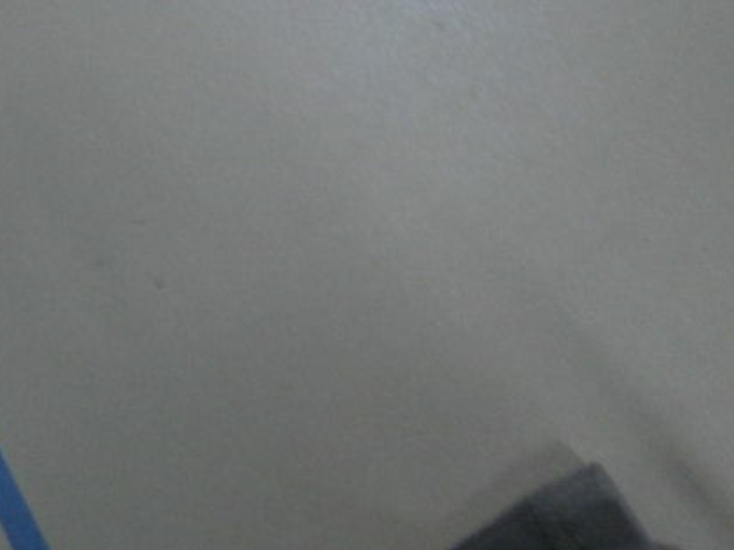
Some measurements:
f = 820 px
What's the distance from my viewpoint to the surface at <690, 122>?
239 millimetres.
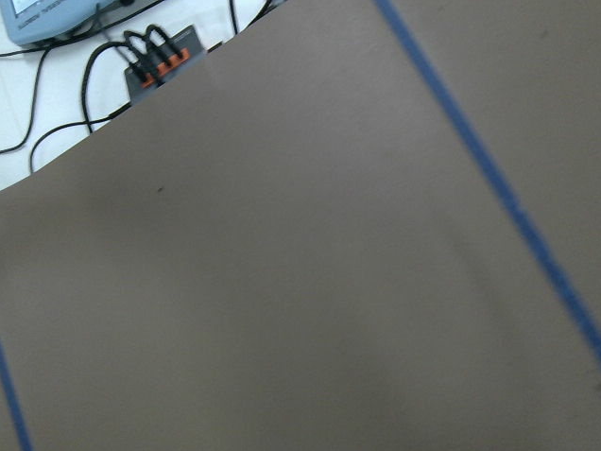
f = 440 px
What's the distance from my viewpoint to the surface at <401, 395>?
302 millimetres.
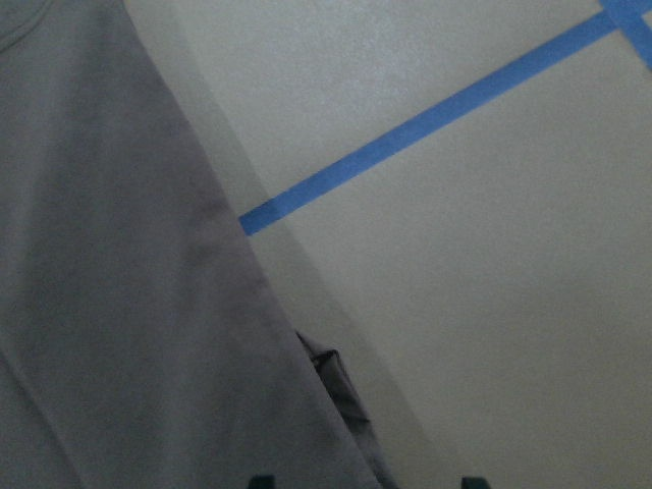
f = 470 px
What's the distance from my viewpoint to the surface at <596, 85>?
188 millimetres.
